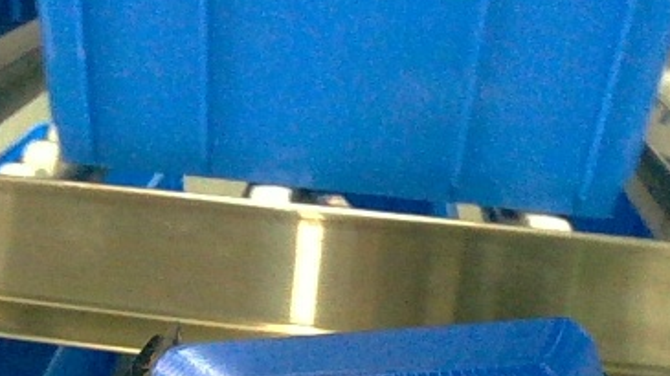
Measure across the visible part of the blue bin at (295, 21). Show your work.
True size ≈ 30.5 cm
Edge pixels: (40, 6), (669, 45)
Apparent size = √((669 − 40)² + (45 − 6)²) = 630 px
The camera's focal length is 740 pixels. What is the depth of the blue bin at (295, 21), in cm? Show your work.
Depth = focal length × true size / apparent size = 740 × 30.5 / 630 = 35.8 cm
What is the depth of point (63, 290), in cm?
38.1
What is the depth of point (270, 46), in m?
0.369
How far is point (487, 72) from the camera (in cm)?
36.3
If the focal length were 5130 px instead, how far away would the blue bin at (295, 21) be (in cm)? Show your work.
Depth = focal length × true size / apparent size = 5130 × 30.5 / 630 = 248.4 cm
